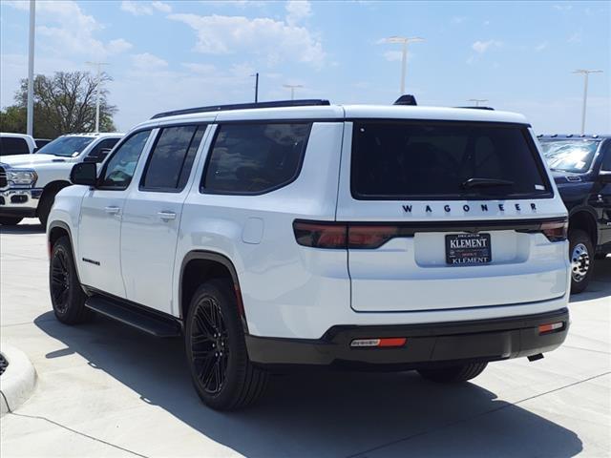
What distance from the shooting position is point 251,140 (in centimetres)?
473

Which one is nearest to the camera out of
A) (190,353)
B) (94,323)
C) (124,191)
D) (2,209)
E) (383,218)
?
(383,218)

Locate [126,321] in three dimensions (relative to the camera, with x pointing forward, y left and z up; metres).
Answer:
(5.55, 1.29, -0.67)

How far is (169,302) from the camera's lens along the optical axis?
5.19 meters

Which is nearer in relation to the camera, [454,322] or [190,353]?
[454,322]

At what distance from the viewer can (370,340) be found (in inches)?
155

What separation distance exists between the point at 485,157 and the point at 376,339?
131cm

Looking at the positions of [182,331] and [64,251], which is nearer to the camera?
[182,331]

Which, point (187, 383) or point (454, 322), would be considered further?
point (187, 383)

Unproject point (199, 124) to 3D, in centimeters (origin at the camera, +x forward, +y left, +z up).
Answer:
(529, 73, 72)

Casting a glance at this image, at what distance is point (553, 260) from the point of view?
4.50 meters

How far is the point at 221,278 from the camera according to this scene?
477cm

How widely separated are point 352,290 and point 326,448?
97 cm

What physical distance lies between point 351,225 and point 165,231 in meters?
1.72

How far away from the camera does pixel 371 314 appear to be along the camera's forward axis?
12.9ft

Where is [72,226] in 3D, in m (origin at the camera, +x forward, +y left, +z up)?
(6.72, 2.04, 0.02)

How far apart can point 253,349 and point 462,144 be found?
5.43 ft

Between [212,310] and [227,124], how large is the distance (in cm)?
122

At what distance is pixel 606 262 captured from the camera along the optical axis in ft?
40.5

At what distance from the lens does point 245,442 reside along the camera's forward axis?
427cm

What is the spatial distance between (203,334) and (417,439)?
1.47m

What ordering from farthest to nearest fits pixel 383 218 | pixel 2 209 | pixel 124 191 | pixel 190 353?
pixel 2 209 > pixel 124 191 > pixel 190 353 > pixel 383 218

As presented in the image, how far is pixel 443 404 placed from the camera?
5055mm
